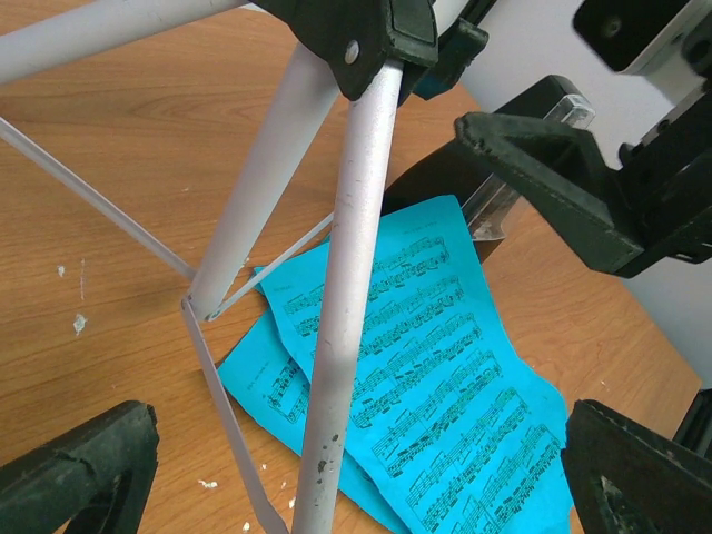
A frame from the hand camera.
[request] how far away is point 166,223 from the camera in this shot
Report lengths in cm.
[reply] roughly 32.4 centimetres
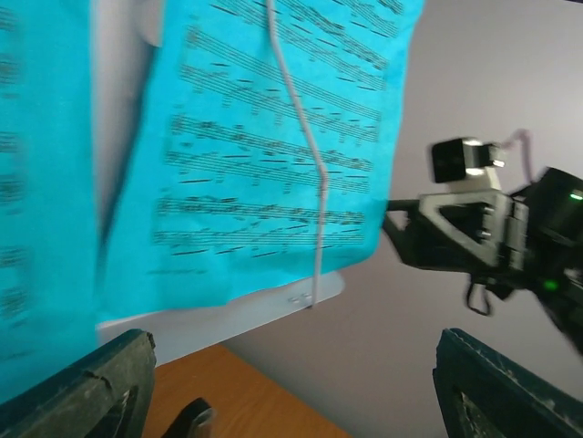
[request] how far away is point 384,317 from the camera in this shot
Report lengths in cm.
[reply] roughly 78.5 centimetres
